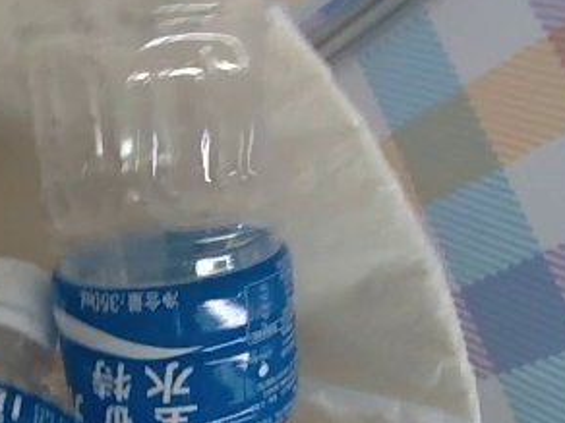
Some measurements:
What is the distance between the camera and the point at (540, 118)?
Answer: 71.1 centimetres
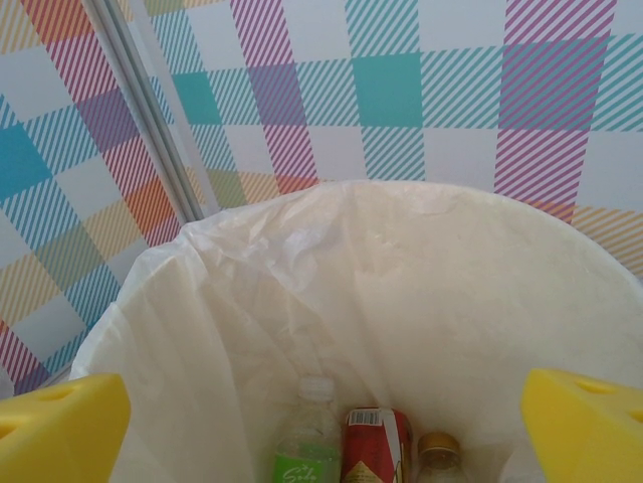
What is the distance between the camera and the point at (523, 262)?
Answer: 24.4 centimetres
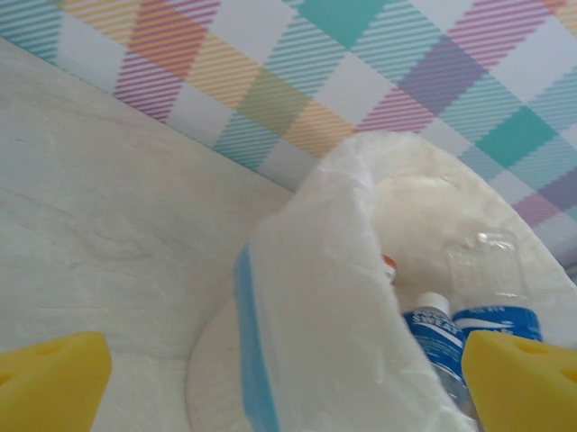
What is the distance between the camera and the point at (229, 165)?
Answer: 60.5 centimetres
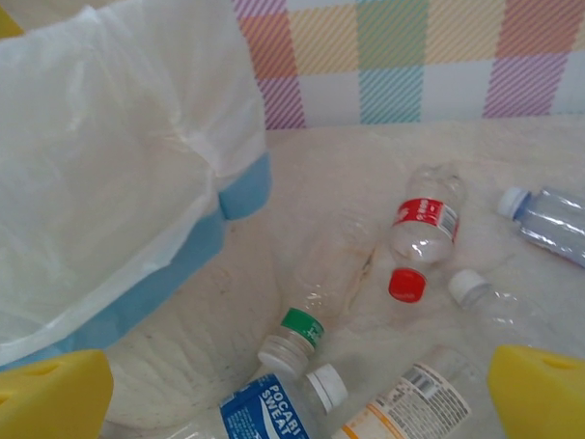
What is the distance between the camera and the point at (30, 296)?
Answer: 13.8 centimetres
